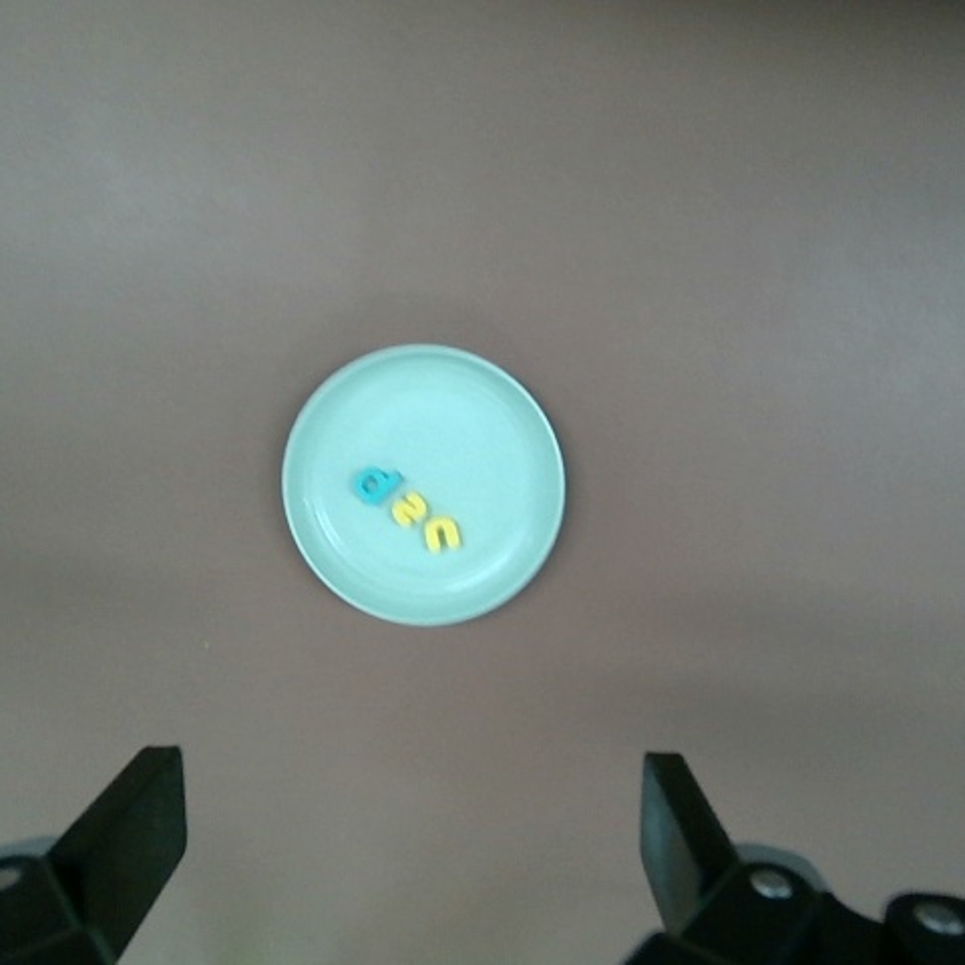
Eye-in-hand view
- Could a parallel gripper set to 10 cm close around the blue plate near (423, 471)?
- No.
